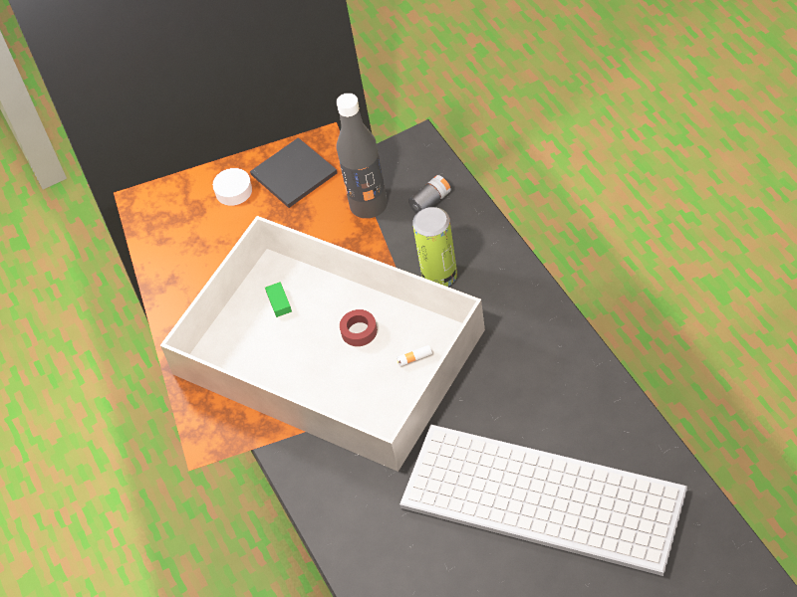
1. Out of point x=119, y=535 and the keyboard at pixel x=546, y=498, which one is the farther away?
Point x=119, y=535.
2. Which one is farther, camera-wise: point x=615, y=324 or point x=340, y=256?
Point x=615, y=324.
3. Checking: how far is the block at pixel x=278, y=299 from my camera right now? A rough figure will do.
2.2 m.
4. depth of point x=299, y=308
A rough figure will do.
2.2 m.
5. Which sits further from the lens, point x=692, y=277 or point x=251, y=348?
Point x=692, y=277.
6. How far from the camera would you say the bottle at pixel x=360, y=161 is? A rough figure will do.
2.2 m.
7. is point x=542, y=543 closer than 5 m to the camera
Yes.
